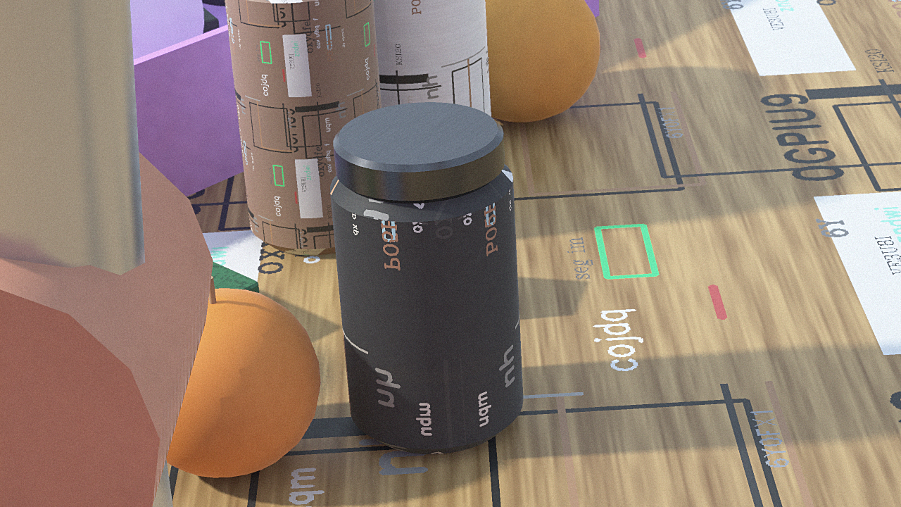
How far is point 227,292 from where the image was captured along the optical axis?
0.73 metres

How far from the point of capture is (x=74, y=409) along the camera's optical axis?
52.0cm

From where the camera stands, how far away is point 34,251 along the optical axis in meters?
0.52

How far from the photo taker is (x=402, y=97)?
935 millimetres

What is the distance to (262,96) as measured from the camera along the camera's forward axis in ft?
2.85

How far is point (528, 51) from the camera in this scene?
3.237 ft

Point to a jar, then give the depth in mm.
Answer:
(427,276), 707 mm

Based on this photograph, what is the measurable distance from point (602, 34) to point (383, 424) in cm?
45.9

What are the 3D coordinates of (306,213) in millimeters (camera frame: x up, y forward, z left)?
(18, 890, 64)

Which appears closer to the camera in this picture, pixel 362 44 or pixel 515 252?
pixel 515 252

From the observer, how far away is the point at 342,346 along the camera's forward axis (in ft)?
2.71

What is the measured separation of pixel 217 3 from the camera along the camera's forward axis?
1.22 m

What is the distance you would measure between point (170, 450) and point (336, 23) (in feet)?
0.74

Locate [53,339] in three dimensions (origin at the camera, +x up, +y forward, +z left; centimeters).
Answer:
(-2.2, 51.1, 10.2)

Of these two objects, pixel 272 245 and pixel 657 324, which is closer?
pixel 657 324

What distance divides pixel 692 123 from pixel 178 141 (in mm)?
262

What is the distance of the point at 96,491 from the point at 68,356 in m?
0.04

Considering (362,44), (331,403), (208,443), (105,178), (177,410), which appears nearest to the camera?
(105,178)
